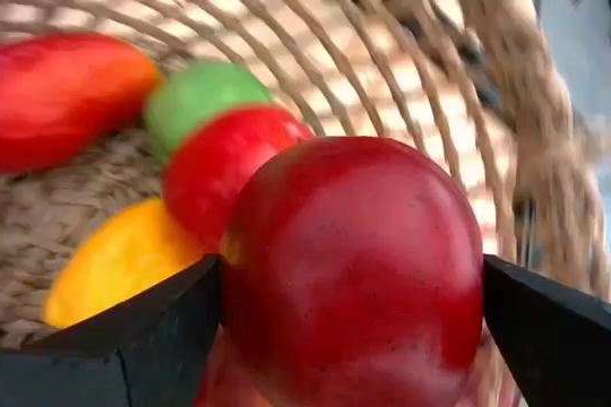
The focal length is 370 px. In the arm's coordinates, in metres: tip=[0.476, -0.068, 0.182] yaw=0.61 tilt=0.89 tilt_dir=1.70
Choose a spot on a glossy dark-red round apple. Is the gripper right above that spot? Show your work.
Glossy dark-red round apple: at (352, 271)
Where the gripper would land: (354, 267)
Offset right in the picture ≈ -0.016 m
Offset up in the picture ≈ -0.007 m
Picture right, in the arm's axes = (cos(yaw), sin(yaw)) = (cos(0.61), sin(0.61)) = (0.820, 0.573)
Picture up, in the arm's axes = (-sin(yaw), cos(yaw)) = (-0.573, 0.820)
Move = offset right * picture right + offset up * picture up = -0.016 * (0.820, 0.573) + (-0.007) * (-0.573, 0.820) = (-0.009, -0.015) m
Target = tip + move = (0.476, -0.068) + (-0.009, -0.015) = (0.467, -0.083) m
Distance to move = sqrt((-0.009)^2 + (-0.015)^2) = 0.017 m
Lined up (within 0.02 m)? 0.017 < 0.02, so yes
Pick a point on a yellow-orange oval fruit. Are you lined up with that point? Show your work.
Yellow-orange oval fruit: at (119, 262)
Where the gripper would land: (354, 267)
Offset right in the picture ≈ -0.060 m
Offset up in the picture ≈ 0.017 m
Picture right, in the arm's axes = (cos(yaw), sin(yaw)) = (cos(0.61), sin(0.61)) = (0.820, 0.573)
Picture up, in the arm's axes = (-sin(yaw), cos(yaw)) = (-0.573, 0.820)
Move = offset right * picture right + offset up * picture up = -0.060 * (0.820, 0.573) + 0.017 * (-0.573, 0.820) = (-0.059, -0.020) m
Target = tip + move = (0.476, -0.068) + (-0.059, -0.020) = (0.417, -0.088) m
Distance to move = sqrt((-0.059)^2 + (-0.020)^2) = 0.062 m
Lined up (within 0.02 m)? 0.062 >= 0.02, so no
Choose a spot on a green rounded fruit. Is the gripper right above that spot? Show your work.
Green rounded fruit: at (200, 96)
Where the gripper would land: (354, 267)
Offset right in the picture ≈ -0.038 m
Offset up in the picture ≈ 0.110 m
Picture right, in the arm's axes = (cos(yaw), sin(yaw)) = (cos(0.61), sin(0.61)) = (0.820, 0.573)
Picture up, in the arm's axes = (-sin(yaw), cos(yaw)) = (-0.573, 0.820)
Move = offset right * picture right + offset up * picture up = -0.038 * (0.820, 0.573) + 0.110 * (-0.573, 0.820) = (-0.094, 0.068) m
Target = tip + move = (0.476, -0.068) + (-0.094, 0.068) = (0.382, 0.000) m
Distance to move = sqrt((-0.094)^2 + 0.068^2) = 0.116 m
Lined up (within 0.02 m)? 0.116 >= 0.02, so no
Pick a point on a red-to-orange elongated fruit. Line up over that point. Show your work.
Red-to-orange elongated fruit: at (44, 96)
Where the gripper would land: (354, 267)
Offset right in the picture ≈ -0.109 m
Offset up in the picture ≈ 0.094 m
Picture right, in the arm's axes = (cos(yaw), sin(yaw)) = (cos(0.61), sin(0.61)) = (0.820, 0.573)
Picture up, in the arm's axes = (-sin(yaw), cos(yaw)) = (-0.573, 0.820)
Move = offset right * picture right + offset up * picture up = -0.109 * (0.820, 0.573) + 0.094 * (-0.573, 0.820) = (-0.143, 0.015) m
Target = tip + move = (0.476, -0.068) + (-0.143, 0.015) = (0.333, -0.053) m
Distance to move = sqrt((-0.143)^2 + 0.015^2) = 0.144 m
Lined up before the move (within 0.02 m)? 0.144 >= 0.02, so no
